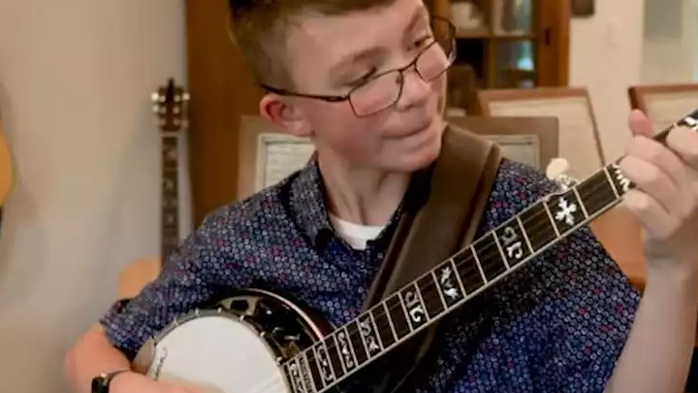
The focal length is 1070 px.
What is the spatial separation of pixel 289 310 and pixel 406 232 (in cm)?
16

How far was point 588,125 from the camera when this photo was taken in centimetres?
263

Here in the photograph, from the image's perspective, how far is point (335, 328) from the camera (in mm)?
1086

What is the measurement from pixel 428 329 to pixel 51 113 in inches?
76.7

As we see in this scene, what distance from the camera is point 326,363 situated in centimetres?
104

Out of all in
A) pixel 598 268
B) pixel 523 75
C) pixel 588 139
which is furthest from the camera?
pixel 523 75

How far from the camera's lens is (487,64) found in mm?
3539

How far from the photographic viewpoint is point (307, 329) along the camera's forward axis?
1088 millimetres

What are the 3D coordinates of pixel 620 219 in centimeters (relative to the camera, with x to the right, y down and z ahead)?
(57, 5, 221)

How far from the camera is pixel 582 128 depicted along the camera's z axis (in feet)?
8.55

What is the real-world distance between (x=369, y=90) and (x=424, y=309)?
204 mm

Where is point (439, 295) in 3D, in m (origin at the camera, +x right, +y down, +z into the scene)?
(0.08, 0.09, 0.95)

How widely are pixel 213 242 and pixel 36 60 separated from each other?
1665 mm

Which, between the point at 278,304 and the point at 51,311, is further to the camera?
the point at 51,311

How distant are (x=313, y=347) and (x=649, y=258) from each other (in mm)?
366

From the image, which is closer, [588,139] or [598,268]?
[598,268]

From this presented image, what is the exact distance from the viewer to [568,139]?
8.40 ft

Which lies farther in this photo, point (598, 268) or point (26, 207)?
point (26, 207)

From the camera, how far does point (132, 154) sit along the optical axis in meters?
2.90

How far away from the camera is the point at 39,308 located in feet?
9.07

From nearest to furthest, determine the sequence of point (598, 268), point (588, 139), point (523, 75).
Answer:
point (598, 268), point (588, 139), point (523, 75)

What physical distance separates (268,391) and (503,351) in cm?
25

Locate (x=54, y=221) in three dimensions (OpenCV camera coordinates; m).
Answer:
(-0.75, 0.07, 2.77)
